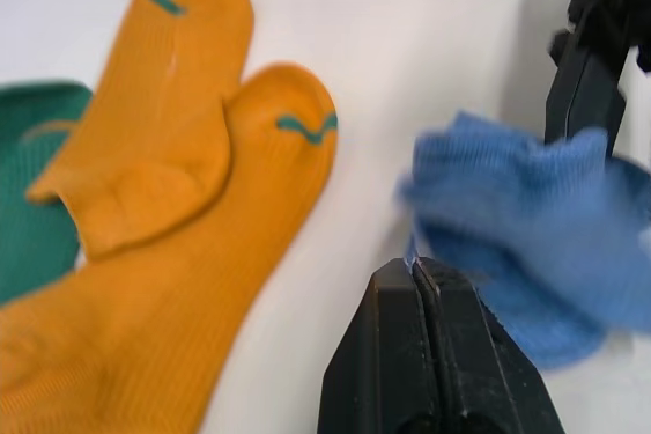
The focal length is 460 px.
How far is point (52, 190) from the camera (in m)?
0.202
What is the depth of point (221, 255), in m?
0.188
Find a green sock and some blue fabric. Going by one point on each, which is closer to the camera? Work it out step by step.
Green sock: pixel (39, 112), depth ≈ 23.7 cm
Blue fabric: pixel (546, 223), depth ≈ 12.4 cm
Comparison: 12.4 < 23.7
Closer: blue fabric
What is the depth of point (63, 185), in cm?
20.1
